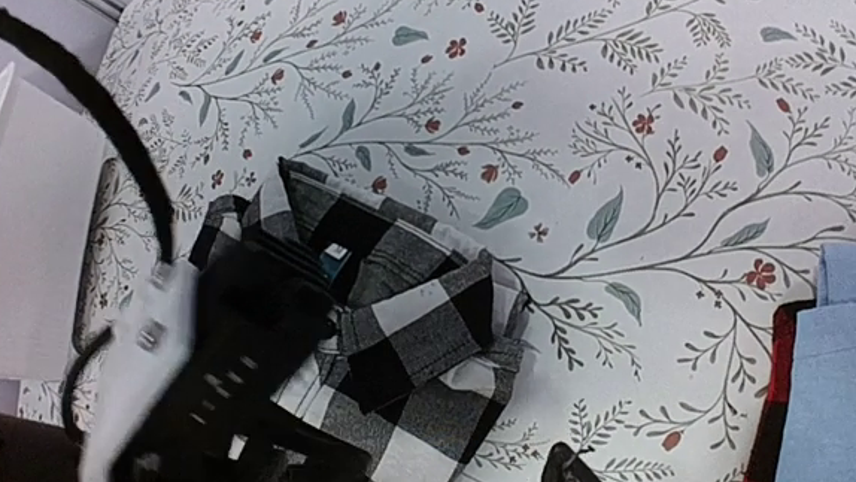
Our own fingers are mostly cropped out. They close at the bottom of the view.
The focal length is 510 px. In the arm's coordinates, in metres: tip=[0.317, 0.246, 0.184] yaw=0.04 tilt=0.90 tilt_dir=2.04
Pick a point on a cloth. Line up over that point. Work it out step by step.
Cloth: pixel (412, 384)
Spot straight below the gripper: (575, 414)
Error right in the image ≈ -0.071 m
Error up in the image ≈ 0.021 m
Image right, in the arm's axes = (cos(yaw), sin(yaw)) = (cos(0.04), sin(0.04)) = (0.999, 0.040)
Image up, in the arm's axes = (-sin(yaw), cos(yaw)) = (-0.040, 0.999)
Move = error right · image right + error up · image up = -0.071 · (0.999, 0.040) + 0.021 · (-0.040, 0.999) = (-0.072, 0.018) m
Target = tip + move = (0.317, 0.246) + (-0.072, 0.018) = (0.245, 0.264) m
Distance to move = √((-0.072)² + 0.018²) = 0.074 m
Already lined up (within 0.02 m)? 0.074 ≥ 0.02, so no
